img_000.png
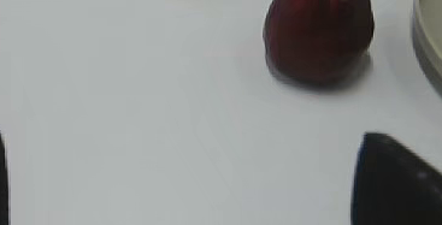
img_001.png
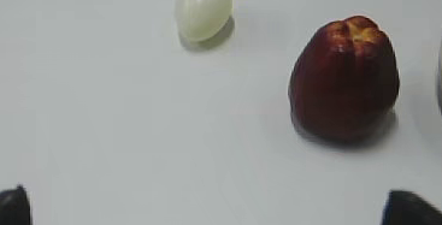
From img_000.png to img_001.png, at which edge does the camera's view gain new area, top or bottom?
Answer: top
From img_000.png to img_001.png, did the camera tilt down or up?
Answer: up
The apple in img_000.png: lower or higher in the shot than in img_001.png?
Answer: higher
